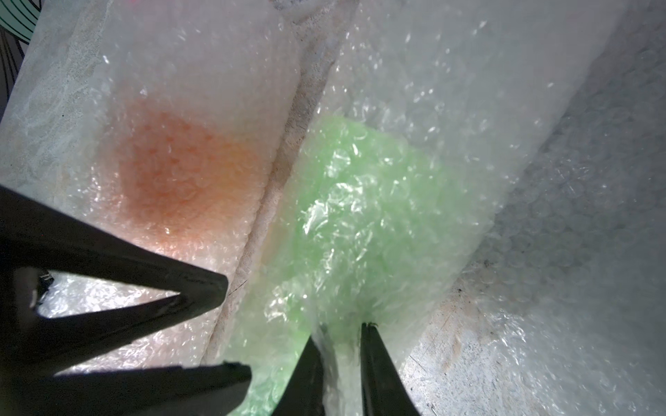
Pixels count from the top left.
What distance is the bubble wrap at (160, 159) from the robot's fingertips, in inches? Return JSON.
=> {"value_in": 4.9}
